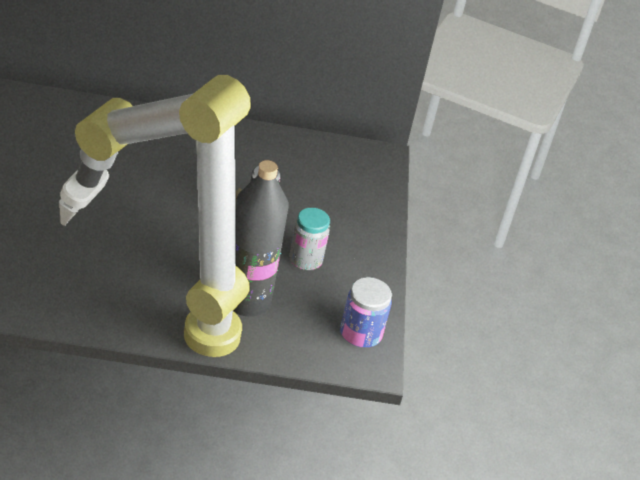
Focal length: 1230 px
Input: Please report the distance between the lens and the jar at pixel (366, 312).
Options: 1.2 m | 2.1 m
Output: 2.1 m
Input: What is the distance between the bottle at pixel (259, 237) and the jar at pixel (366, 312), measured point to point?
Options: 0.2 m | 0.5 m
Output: 0.2 m
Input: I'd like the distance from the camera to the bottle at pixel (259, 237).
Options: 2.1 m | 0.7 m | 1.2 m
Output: 2.1 m
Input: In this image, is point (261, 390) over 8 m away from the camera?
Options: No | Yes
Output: No
